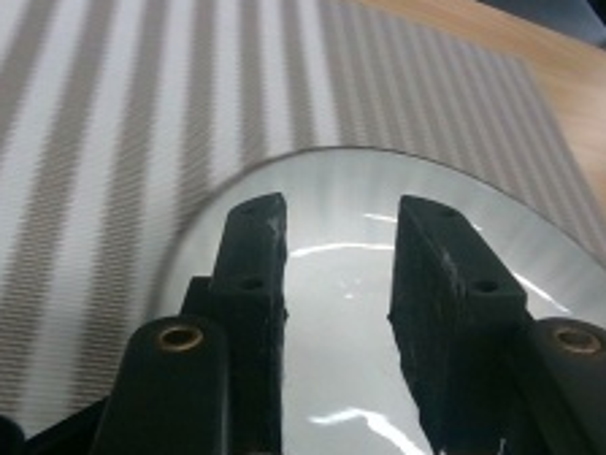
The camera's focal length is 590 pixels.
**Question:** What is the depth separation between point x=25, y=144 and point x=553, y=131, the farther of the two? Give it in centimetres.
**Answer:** ~15.2 cm

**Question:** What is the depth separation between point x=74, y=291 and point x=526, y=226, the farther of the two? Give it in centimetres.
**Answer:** ~5.3 cm

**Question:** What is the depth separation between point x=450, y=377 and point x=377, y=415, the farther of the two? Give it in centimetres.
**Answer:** ~10.0 cm

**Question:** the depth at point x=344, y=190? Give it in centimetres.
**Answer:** ~20.5 cm

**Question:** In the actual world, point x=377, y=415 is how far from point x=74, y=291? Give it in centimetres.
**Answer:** ~9.7 cm

